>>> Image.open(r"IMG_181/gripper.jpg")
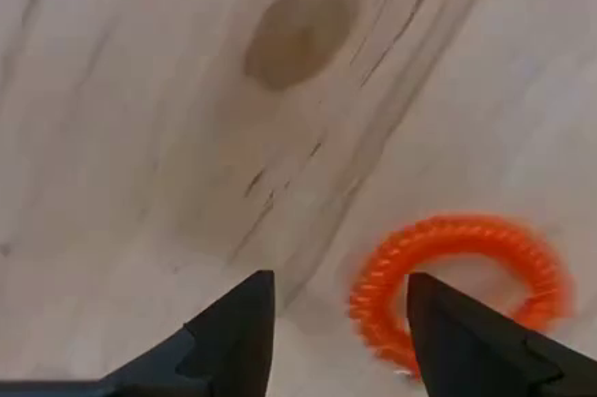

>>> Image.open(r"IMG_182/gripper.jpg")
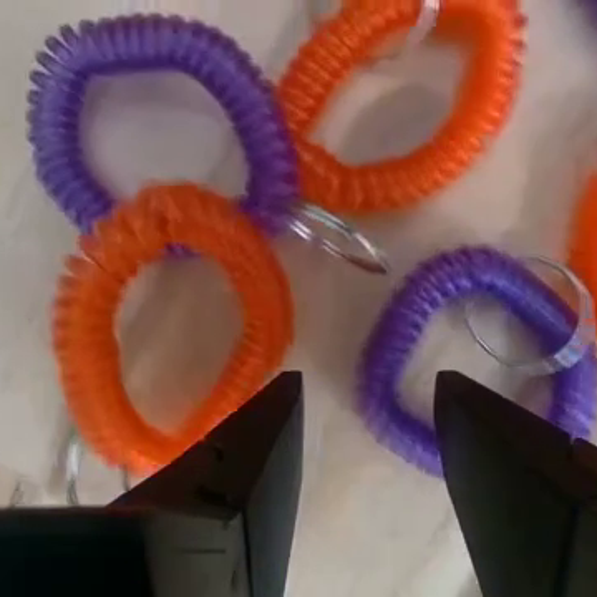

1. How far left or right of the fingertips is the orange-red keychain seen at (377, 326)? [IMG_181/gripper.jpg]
right 0.8 cm
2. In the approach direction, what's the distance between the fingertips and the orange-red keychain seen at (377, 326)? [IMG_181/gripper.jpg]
0.6 cm
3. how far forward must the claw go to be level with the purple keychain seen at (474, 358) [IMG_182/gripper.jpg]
1.2 cm
